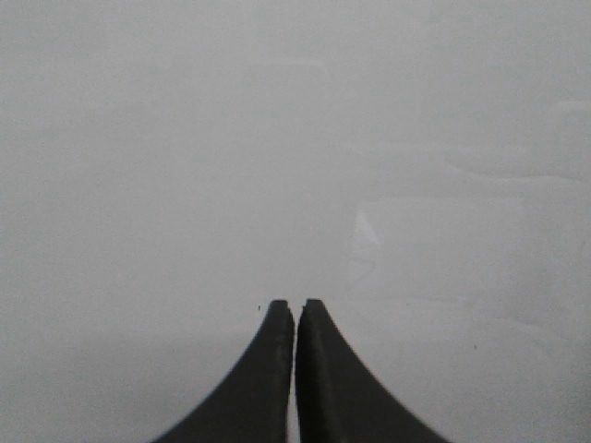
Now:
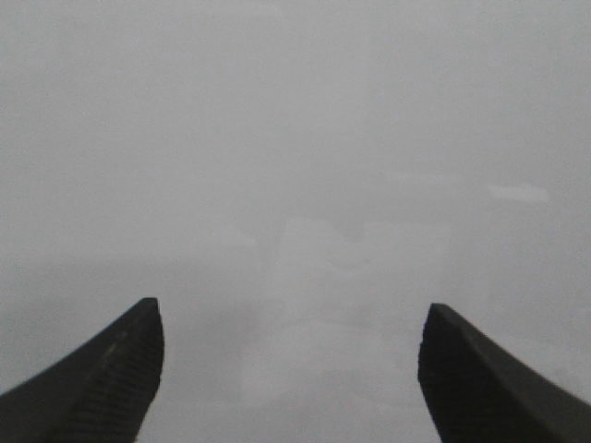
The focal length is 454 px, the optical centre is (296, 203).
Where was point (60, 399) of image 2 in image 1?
on the gripper
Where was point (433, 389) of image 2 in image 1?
on the gripper
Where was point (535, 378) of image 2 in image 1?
on the gripper
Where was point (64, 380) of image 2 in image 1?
on the gripper
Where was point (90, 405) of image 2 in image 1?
on the gripper
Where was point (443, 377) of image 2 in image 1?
on the gripper
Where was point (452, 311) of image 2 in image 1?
on the gripper
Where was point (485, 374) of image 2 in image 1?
on the gripper
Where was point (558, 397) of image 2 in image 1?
on the gripper
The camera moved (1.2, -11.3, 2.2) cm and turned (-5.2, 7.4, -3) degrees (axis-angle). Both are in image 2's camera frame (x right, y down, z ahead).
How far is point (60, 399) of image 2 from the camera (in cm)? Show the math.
Match in image 1: it moves with the camera, so can't triangulate
Estimated depth ~ 6.9 cm
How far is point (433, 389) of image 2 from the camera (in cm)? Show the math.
Match in image 1: it moves with the camera, so can't triangulate
Estimated depth ~ 10.7 cm
